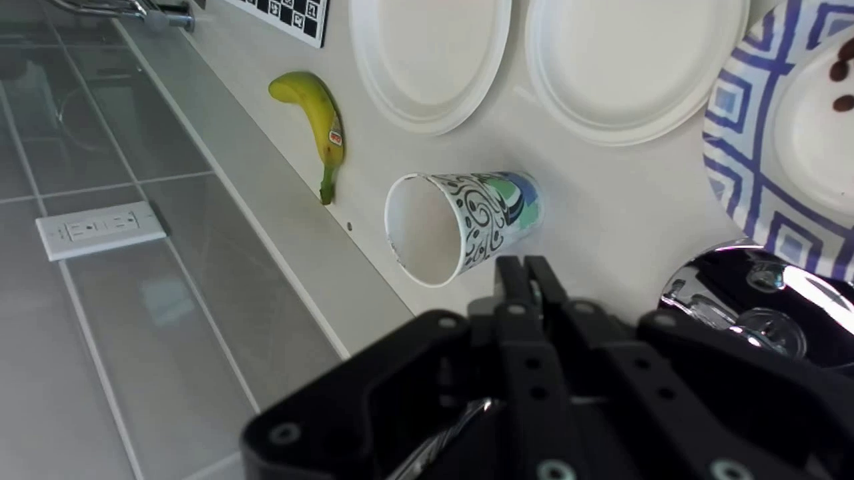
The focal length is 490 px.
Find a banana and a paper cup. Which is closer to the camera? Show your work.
Banana: pixel (314, 119), depth ≈ 59.9 cm
Paper cup: pixel (490, 214), depth ≈ 35.7 cm
Depths: 35.7 < 59.9
Answer: paper cup
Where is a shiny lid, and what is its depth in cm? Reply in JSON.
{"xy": [754, 300], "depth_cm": 29.7}
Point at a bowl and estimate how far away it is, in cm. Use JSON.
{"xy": [734, 164], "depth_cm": 27.5}
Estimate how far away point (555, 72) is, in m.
0.369
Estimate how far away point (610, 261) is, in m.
0.378
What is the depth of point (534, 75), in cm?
37.5
